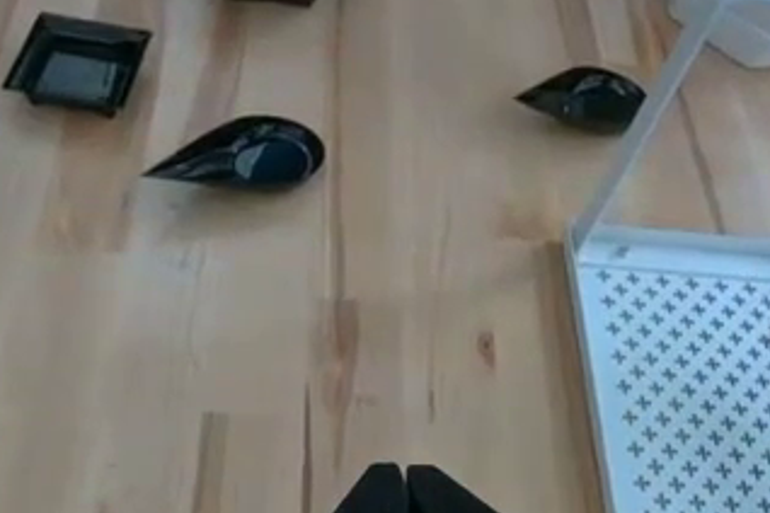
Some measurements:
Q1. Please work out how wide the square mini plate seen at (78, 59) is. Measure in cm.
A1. 6.0 centimeters.

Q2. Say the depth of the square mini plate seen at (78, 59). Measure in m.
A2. 0.418 meters.

